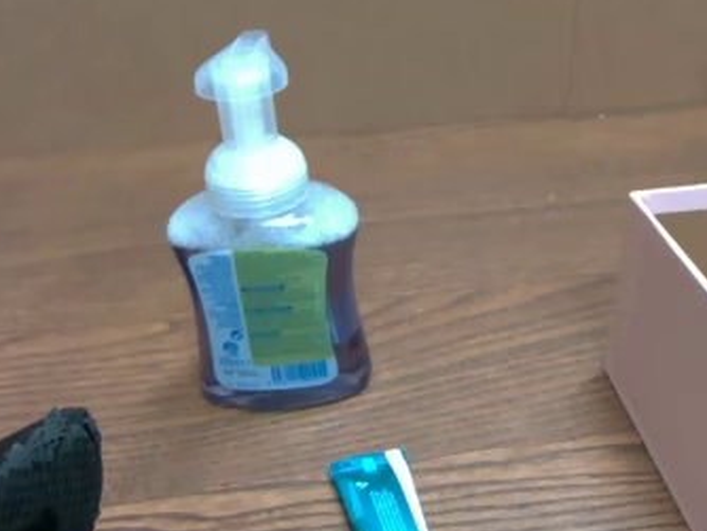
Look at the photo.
(1) Which way and how far, horizontally and vertically, to line the fingers up with the teal toothpaste tube at column 371, row 477? Round it.
Solution: left: 3 cm and down: 16 cm
(2) how far sideways is the bottle at column 263, row 229 from the tool tip
Round it.
Solution: left: 7 cm
(3) How far is the bottle at column 263, row 229 from me, looking through this camera? Round it.
Solution: 28 cm
